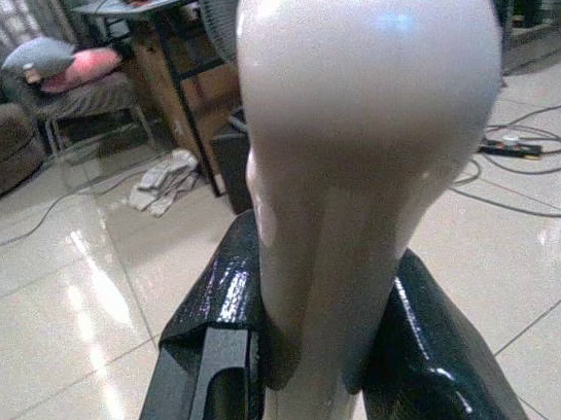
**How far is point 81,336 beyond the pale broom handle @ 352,164 as seen from the camera (meters)?**
0.993m.

**Quick check: how far is the pale broom handle @ 352,164 from point 81,336 (meters)?**
1.164m.

**More than 2.3m between the camera and point 98,363? Answer yes or no.**
No.

